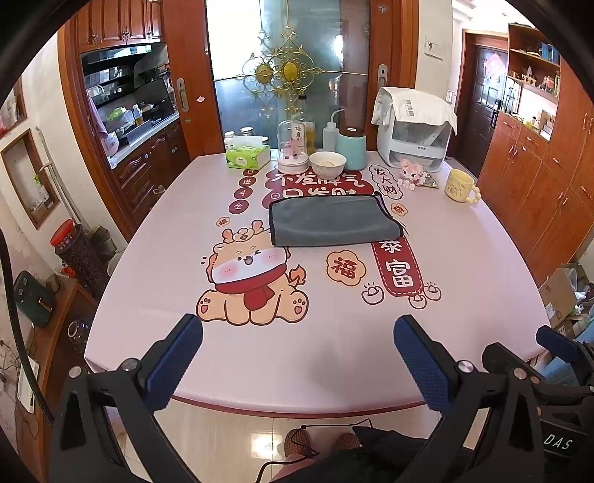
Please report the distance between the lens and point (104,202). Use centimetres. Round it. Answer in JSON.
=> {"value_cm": 102}
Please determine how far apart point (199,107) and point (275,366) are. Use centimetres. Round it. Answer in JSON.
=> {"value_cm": 96}
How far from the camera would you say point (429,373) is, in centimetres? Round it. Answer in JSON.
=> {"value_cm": 7}
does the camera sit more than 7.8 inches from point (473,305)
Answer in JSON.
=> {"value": true}
